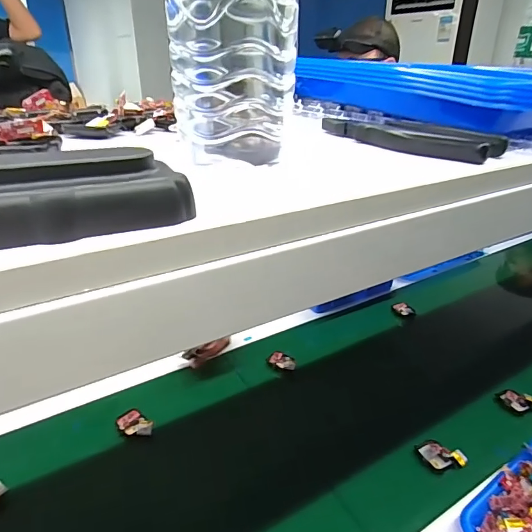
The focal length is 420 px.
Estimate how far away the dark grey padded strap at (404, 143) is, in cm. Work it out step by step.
Endpoints: (321, 125), (504, 153)
Actual span ≈ 15.1 cm
Span in the image = √((504 - 321)² + (153 - 125)²) = 185 px
Depth = focal length × actual span / span in the image = 420 × 15.1 / 185 = 34.3 cm
